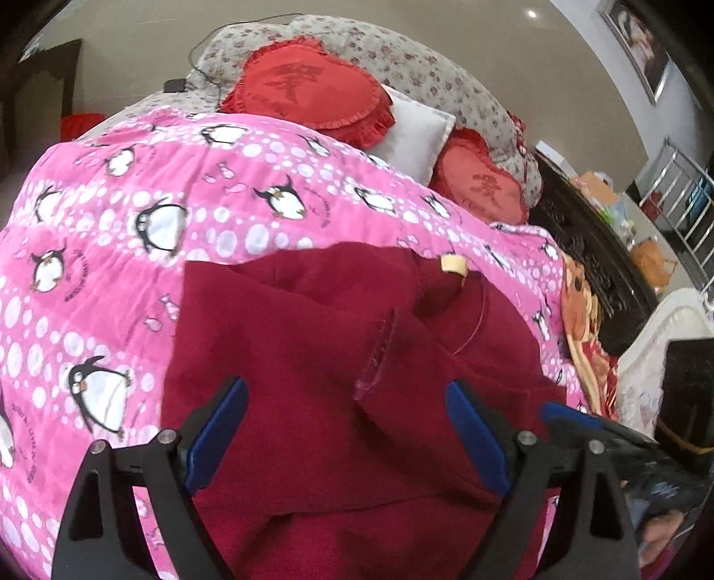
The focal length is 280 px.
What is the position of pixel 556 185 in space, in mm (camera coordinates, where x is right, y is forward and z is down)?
(1000, 910, -566)

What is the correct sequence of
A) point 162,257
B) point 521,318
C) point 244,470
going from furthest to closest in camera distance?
1. point 521,318
2. point 162,257
3. point 244,470

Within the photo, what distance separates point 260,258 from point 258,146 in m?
0.141

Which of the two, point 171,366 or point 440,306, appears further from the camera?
point 440,306

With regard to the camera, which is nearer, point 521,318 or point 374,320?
point 374,320

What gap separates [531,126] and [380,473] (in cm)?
157.2

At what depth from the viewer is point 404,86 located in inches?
24.11

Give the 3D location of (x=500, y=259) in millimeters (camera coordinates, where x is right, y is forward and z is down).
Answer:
(212, 328, -62)

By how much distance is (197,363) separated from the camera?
137 mm

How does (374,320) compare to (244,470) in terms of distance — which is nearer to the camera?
(244,470)

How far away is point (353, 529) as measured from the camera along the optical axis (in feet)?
0.403

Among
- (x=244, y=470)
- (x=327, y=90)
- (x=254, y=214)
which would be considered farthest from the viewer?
(x=327, y=90)

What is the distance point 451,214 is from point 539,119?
126.2 cm

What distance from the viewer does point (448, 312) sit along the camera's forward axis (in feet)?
0.761

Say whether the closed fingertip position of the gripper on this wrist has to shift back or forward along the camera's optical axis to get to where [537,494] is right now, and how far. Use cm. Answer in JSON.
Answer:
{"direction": "back", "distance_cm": 8.7}

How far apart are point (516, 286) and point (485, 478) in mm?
325

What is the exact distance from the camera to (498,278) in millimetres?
305

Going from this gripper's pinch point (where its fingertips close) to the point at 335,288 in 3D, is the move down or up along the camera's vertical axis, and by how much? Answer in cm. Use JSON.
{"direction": "up", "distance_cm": 4.6}

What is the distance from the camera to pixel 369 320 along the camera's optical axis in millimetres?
173

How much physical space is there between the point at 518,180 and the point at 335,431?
1.113 m

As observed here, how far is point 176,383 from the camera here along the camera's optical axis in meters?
0.131

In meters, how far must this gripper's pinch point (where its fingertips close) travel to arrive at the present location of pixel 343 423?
0.037

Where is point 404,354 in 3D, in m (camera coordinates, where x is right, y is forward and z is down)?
(0.038, 0.167, 0.031)

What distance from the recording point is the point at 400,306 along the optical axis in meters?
0.181

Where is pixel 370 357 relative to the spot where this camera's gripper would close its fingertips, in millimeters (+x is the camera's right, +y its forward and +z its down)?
(15, 29, -4)

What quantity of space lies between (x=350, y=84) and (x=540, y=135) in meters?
1.184

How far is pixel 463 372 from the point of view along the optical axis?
0.189 metres
